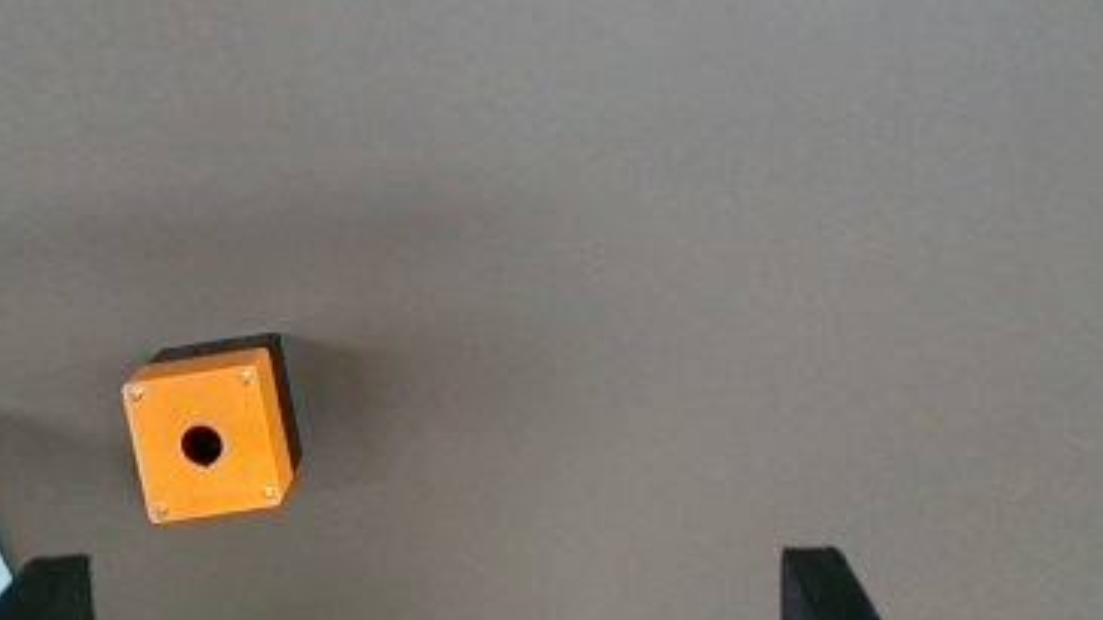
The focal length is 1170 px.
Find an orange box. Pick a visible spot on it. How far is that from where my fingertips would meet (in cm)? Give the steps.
Where the fingertips would meet: pixel (437, 573), depth: about 16.4 cm
Orange box: pixel (210, 412), depth: about 60.7 cm
Forward = object depth - fingertip depth = 60.7 - 16.4 = 44.3 cm
Right of the fingertips: about -14.8 cm
Down from the fingertips: about 7.8 cm
Straight-line distance = sqrt(forward^2 + right^2 + down^2) = sqrt(44.3^2 + (-14.8)^2 + 7.8^2) = 47.4 cm
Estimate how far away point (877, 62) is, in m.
0.64
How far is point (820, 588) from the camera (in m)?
0.14
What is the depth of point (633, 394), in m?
0.67
